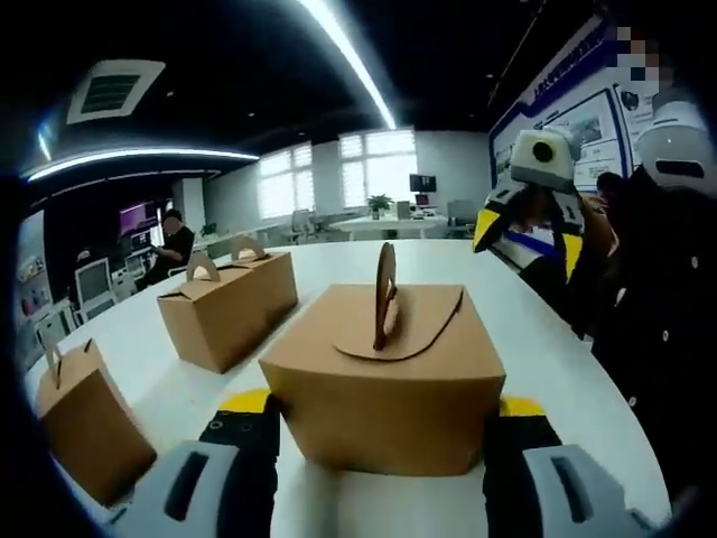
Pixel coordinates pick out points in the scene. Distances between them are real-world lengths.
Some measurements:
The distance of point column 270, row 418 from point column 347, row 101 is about 163.5 inches.
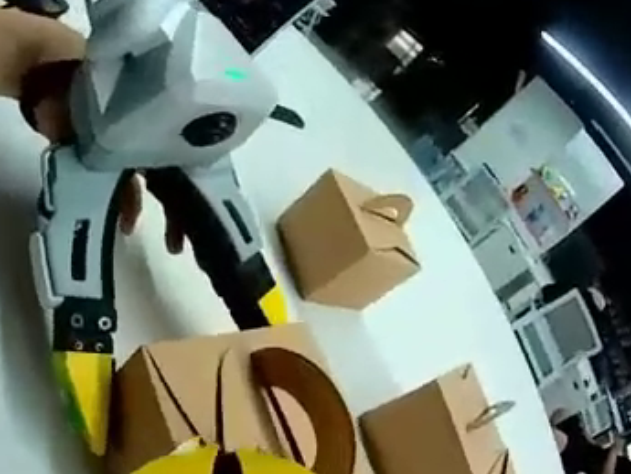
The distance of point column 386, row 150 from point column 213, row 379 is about 36.4 inches.
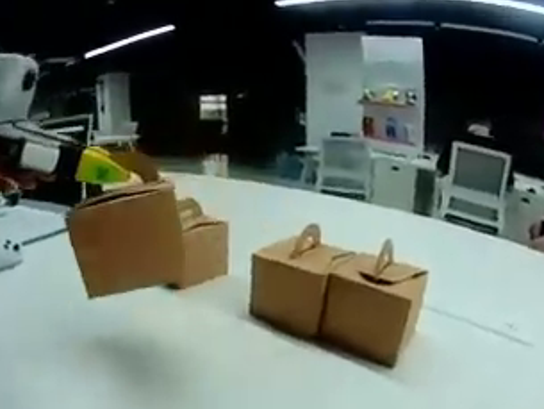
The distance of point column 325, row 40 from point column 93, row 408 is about 226.8 inches.
